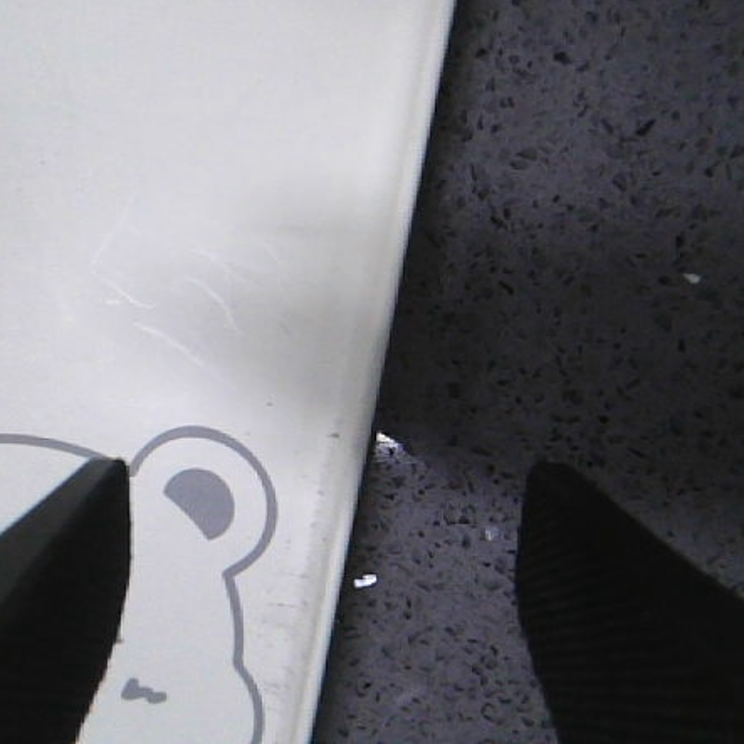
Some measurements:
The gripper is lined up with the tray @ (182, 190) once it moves 3.1 cm left and 3.2 cm up.
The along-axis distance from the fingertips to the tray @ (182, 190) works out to 7.1 cm.
